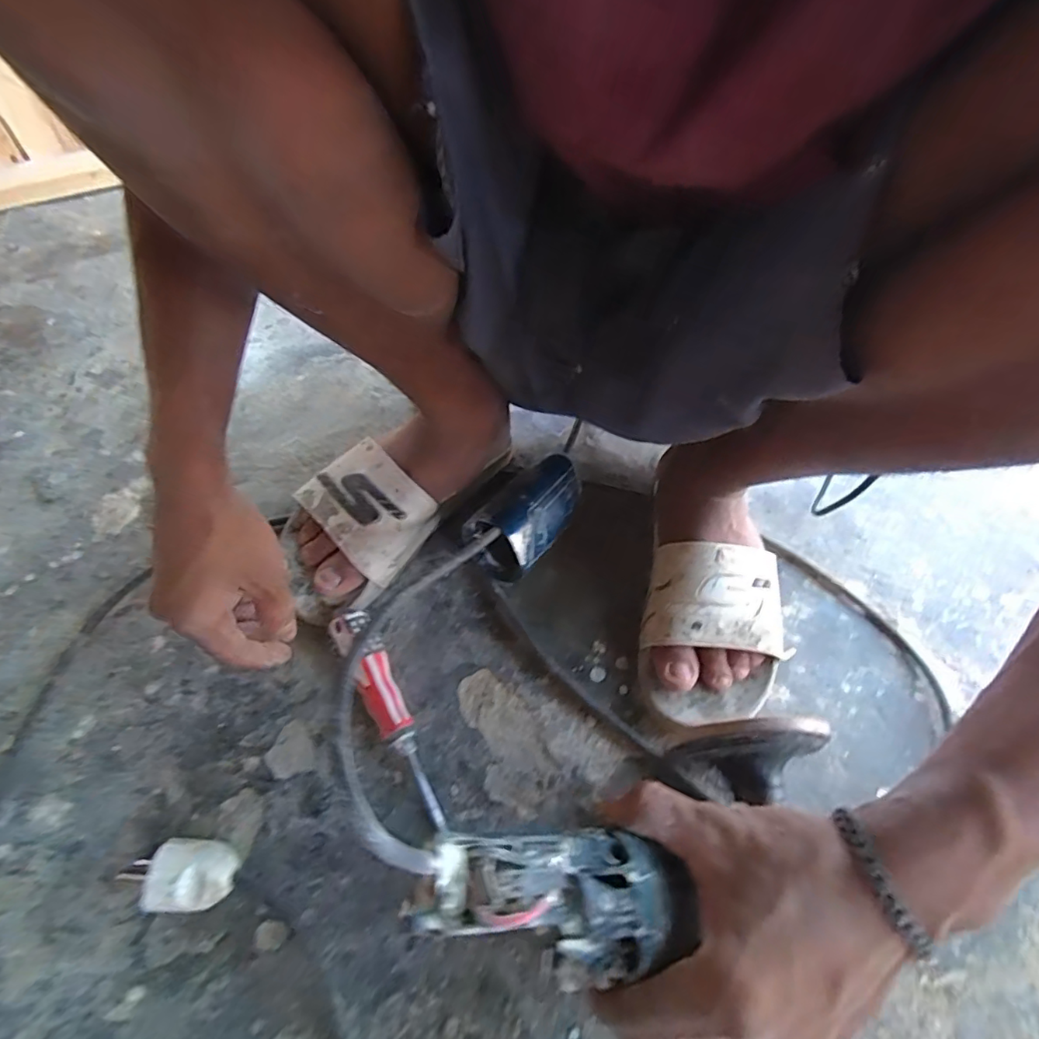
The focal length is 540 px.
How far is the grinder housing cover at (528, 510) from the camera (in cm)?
45.1
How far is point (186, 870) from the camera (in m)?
0.306
